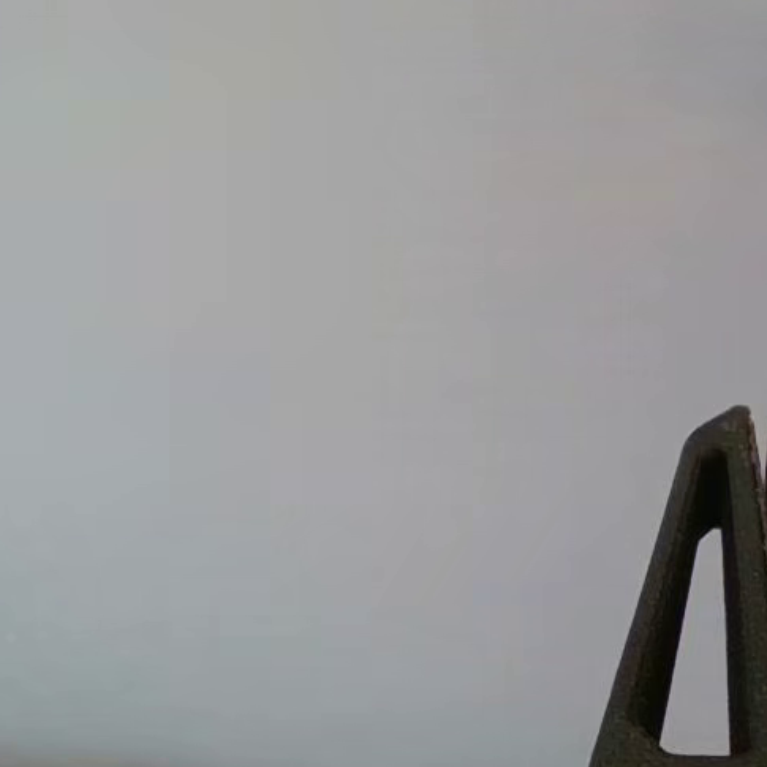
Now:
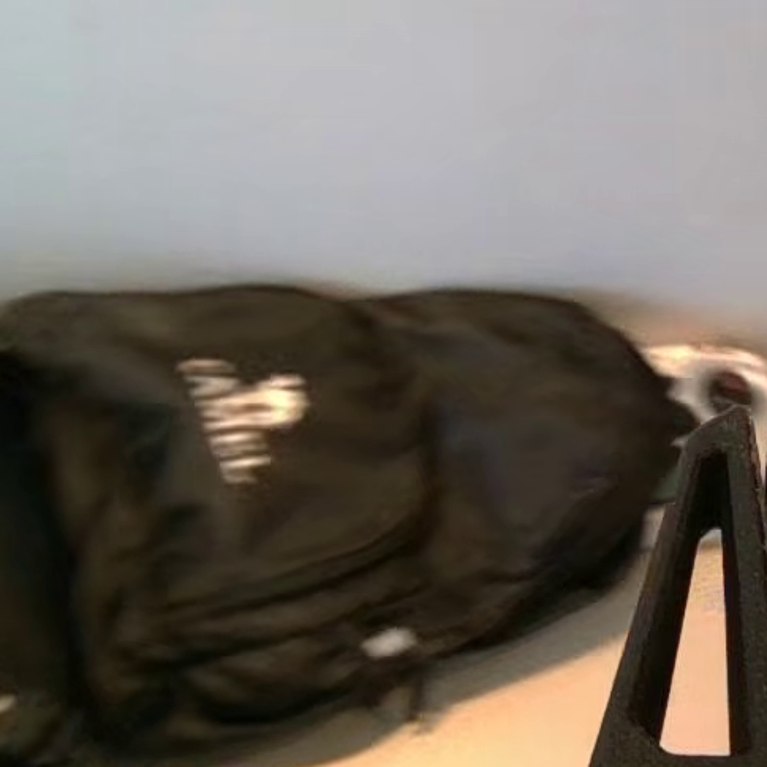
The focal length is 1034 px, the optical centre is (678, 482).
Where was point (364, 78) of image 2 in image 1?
[397, 680]
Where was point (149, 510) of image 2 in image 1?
out of view
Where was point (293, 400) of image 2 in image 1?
out of view
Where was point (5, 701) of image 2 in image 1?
out of view
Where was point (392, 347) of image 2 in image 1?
out of view
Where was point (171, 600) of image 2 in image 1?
out of view
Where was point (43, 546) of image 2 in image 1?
out of view
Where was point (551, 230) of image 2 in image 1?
out of view
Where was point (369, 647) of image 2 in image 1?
out of view
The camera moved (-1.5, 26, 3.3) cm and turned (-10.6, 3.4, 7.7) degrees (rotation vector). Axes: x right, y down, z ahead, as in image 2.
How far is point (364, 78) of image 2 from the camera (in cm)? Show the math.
Match in image 1: (397, 680)
Lens distortion: small
Without the rotation = (397, 680) rotated by (10.6, -3.4, -7.7) degrees = (353, 528)
Disparity in y = 528 - 78 = 450 px
Pixels from centre = 528 - 482 = 46 px
Depth = (focal length * move down - pixels from centre * move ahead) / disparity = (1034 * 26 - 46 * 3.3) / 450 = (26884 - 151.8) / 450 = 26732.2 / 450 = 59.4 cm
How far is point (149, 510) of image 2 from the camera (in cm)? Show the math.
Match in image 1: out of view, so can't triangulate
Depth: about 60.4 cm
